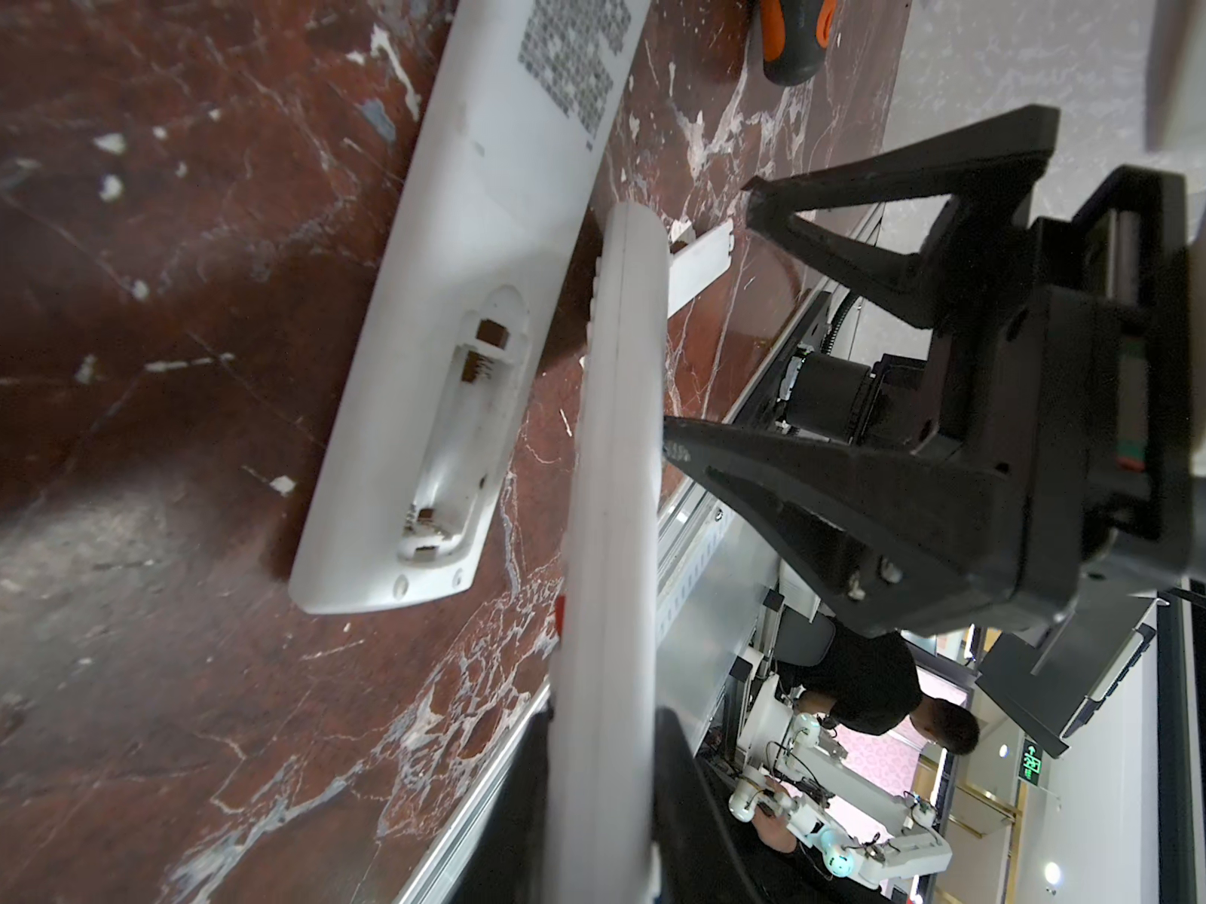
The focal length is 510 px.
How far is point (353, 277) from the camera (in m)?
0.116
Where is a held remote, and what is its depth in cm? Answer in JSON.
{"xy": [612, 548], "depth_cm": 9.1}
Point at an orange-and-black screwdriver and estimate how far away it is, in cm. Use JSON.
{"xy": [793, 38], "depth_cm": 21.5}
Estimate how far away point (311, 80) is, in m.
0.097
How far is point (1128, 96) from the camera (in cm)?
44.9
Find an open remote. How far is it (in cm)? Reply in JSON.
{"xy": [448, 352], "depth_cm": 11.8}
